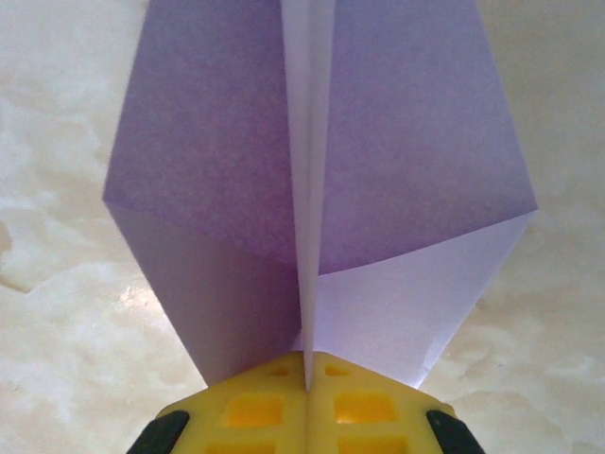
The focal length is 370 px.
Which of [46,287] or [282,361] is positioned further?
[46,287]

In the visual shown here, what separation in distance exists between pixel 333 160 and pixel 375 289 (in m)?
0.037

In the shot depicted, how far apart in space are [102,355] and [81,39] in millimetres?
98

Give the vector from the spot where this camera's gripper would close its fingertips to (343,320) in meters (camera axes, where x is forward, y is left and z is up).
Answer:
(0.009, -0.011, 0.011)

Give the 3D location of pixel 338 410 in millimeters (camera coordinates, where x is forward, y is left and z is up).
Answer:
(71, -7, -34)

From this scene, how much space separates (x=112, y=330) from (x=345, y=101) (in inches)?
4.05

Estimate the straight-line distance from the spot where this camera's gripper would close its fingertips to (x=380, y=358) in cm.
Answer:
3.0

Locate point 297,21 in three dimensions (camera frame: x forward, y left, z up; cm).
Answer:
(8.6, 0.1, 4.9)

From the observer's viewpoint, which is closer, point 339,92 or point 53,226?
point 339,92

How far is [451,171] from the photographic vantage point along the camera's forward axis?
0.307 ft

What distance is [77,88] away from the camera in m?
0.101

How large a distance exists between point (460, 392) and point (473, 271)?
0.146 ft

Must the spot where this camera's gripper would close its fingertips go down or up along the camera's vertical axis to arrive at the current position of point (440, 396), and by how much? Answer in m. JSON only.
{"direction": "down", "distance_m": 0.019}

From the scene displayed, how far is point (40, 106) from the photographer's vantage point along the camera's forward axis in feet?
0.338

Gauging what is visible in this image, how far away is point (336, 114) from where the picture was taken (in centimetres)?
8.7

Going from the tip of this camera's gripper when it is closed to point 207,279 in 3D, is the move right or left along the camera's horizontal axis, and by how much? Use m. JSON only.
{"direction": "left", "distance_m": 0.023}

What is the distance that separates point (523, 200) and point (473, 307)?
34mm

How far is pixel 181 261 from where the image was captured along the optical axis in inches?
3.47

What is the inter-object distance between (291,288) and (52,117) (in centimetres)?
8.3

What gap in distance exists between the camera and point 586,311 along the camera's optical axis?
0.108 metres

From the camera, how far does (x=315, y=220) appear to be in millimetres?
84

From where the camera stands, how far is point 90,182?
0.355 feet

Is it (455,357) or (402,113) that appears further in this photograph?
(455,357)

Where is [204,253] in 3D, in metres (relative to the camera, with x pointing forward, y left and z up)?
(0.088, 0.023, -0.005)

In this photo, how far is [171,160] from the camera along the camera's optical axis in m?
0.086
